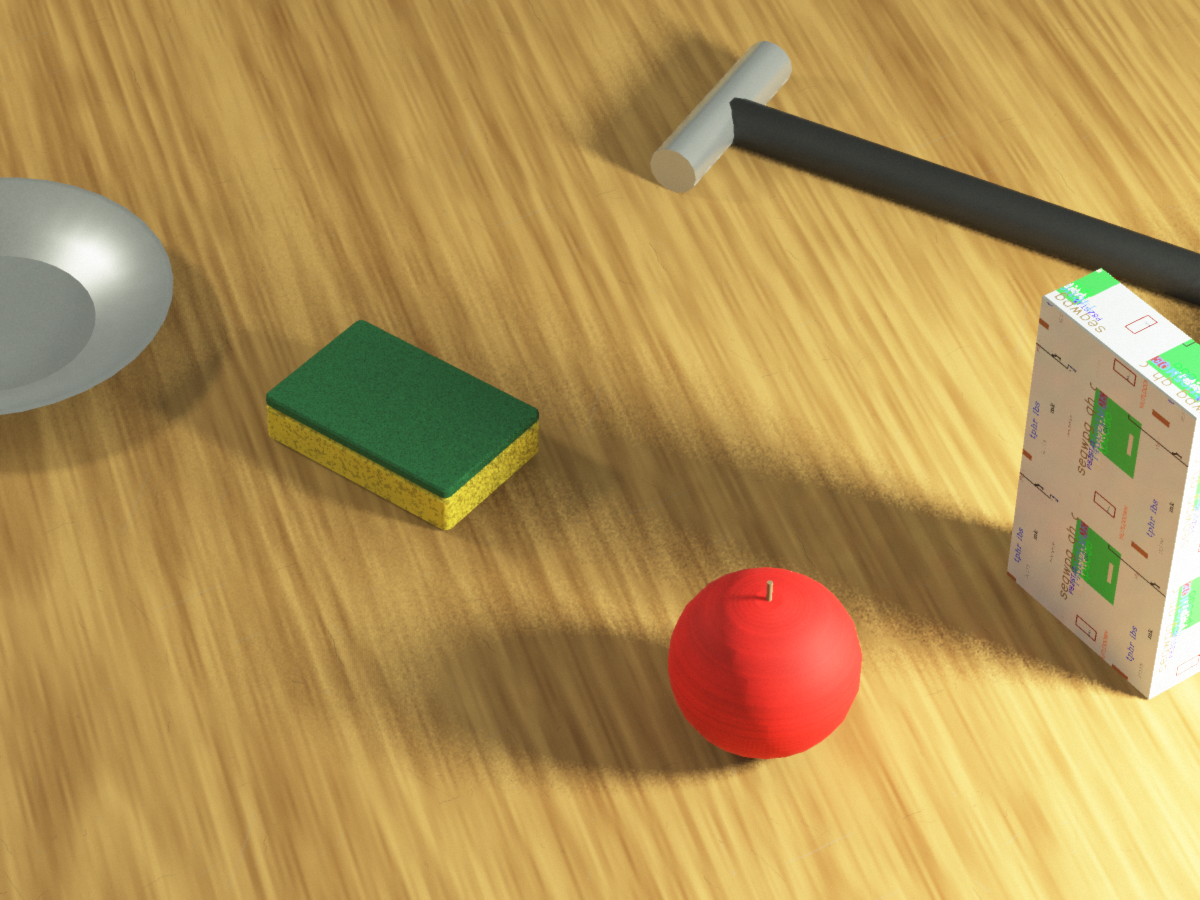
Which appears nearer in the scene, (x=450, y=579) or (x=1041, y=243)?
(x=450, y=579)

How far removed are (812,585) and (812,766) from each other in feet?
0.269

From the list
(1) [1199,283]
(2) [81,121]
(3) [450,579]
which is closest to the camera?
(3) [450,579]

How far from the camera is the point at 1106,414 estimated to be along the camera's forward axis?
1498 mm

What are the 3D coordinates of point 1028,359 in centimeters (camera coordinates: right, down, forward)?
(21.2, -4.5, 173.0)

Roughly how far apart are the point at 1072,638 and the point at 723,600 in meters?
0.186

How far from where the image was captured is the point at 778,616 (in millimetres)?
1487

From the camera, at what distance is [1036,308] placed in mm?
1759

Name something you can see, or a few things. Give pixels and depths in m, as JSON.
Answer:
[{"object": "sponge", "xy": [403, 424], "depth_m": 1.648}, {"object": "box", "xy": [1113, 481], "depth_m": 1.514}]

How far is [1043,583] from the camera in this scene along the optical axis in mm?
1593

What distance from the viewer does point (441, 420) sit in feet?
5.415

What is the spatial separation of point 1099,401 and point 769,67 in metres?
0.429

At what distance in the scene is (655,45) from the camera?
192.0cm

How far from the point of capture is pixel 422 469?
1625 millimetres

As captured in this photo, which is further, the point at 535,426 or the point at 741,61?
the point at 741,61

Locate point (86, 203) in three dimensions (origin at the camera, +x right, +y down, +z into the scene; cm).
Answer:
(-26.1, -12.5, 177.8)

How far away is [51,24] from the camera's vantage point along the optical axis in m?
1.928

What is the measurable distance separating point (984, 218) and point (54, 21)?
0.531m
